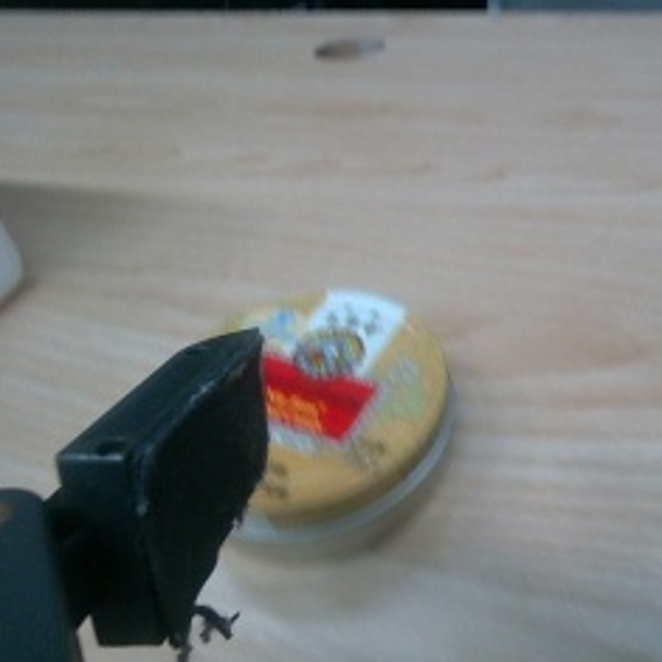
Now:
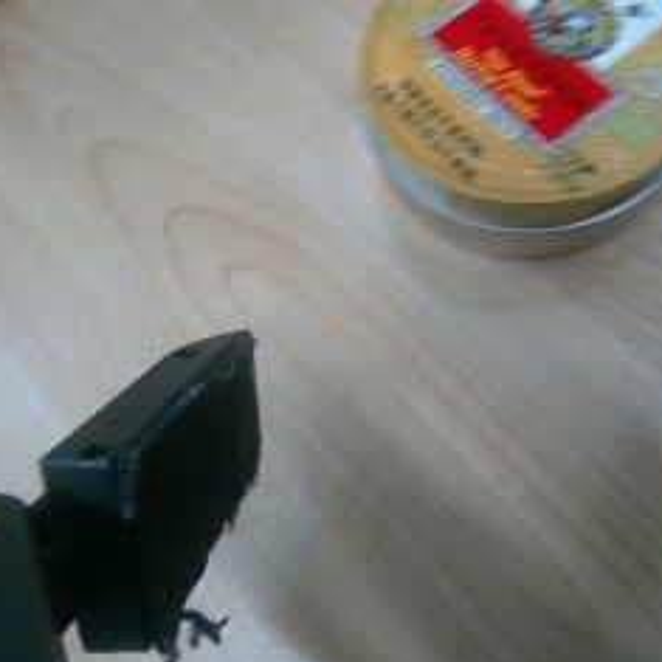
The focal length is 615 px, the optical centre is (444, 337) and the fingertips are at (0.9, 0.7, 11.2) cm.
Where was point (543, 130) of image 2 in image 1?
[333, 436]
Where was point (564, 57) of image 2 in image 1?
[331, 377]
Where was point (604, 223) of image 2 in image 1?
[420, 488]
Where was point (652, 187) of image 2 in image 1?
[439, 444]
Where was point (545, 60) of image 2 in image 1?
[316, 385]
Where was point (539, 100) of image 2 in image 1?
[321, 414]
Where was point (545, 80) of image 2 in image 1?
[321, 398]
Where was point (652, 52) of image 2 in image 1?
[395, 350]
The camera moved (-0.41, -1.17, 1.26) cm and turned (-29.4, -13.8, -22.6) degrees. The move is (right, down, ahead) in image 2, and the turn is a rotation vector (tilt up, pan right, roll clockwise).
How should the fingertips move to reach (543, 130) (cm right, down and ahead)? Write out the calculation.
Same point in image 1: (333, 436)
Lens distortion: small
Corrected for the turn = (333, 436) rotated by (29.4, 13.8, 22.6) degrees = (514, 94)
Disparity in y = 94 − 130 = -36 px
Pixels from centre = 94 − 337 = -243 px
Depth = (focal length × move down − pixels from centre × move ahead) ÷ disparity = (615 × (-1.17) − (-243) × 1.26) ÷ (-36) = (-719.55 − (-306.18)) ÷ (-36) = -413.37 ÷ (-36) = 11.5 cm
Right of the camera = (x − centre x) × depth ÷ focal length = (543 − 444) × 11.5 ÷ 615 = 1.9 cm
Down from the camera = (y − centre y) × depth ÷ focal length = (130 − 337) × 11.5 ÷ 615 = -3.9 cm
From the fingertips = (right, down, depth) − fingertips = (1.9, -3.9, 11.5) − (0.9, 0.7, 11.2) = (1.0, -4.6, 0.3) cm
Between the fingers? no
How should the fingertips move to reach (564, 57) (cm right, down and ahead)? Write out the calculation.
Same point in image 1: (331, 377)
Lens distortion: small
Corrected for the turn = (331, 377) rotated by (29.4, 13.8, 22.6) degrees = (536, 28)
Disparity in y = 28 − 57 = -29 px
Pixels from centre = 28 − 337 = -309 px
Depth = (focal length × move down − pixels from centre × move ahead) ÷ disparity = (615 × (-1.17) − (-309) × 1.26) ÷ (-29) = (-719.55 − (-389.34)) ÷ (-29) = -330.21 ÷ (-29) = 11.4 cm
Right of the camera = (x − centre x) × depth ÷ focal length = (564 − 444) × 11.4 ÷ 615 = 2.2 cm
Down from the camera = (y − centre y) × depth ÷ focal length = (57 − 337) × 11.4 ÷ 615 = -5.2 cm
From the fingertips = (right, down, depth) − fingertips = (2.2, -5.2, 11.4) − (0.9, 0.7, 11.2) = (1.3, -5.9, 0.2) cm
Between the fingers? no
